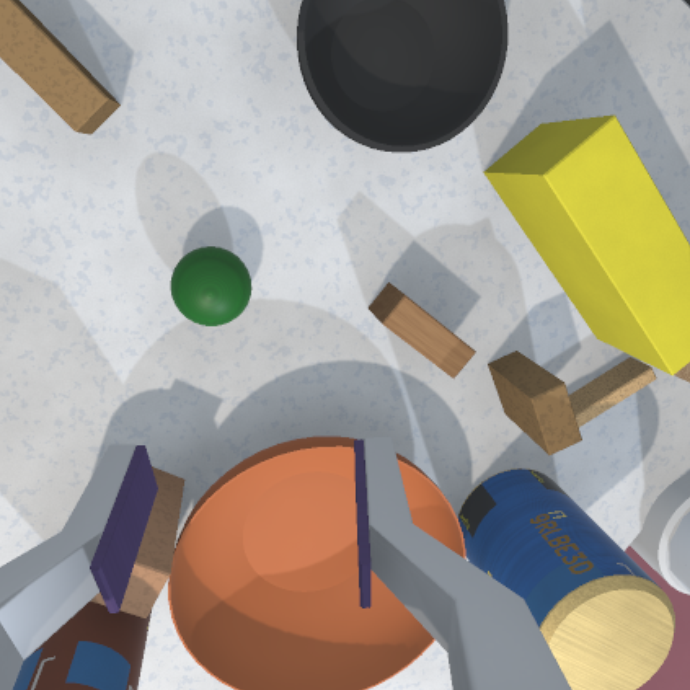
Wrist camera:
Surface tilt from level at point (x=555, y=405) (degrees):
0
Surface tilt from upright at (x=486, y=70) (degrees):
8
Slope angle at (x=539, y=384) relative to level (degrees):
89
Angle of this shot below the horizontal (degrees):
70
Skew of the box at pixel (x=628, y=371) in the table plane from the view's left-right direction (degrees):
31
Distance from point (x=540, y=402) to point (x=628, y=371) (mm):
91
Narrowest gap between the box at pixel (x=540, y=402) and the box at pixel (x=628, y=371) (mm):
10
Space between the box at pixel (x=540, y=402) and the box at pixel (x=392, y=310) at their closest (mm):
29
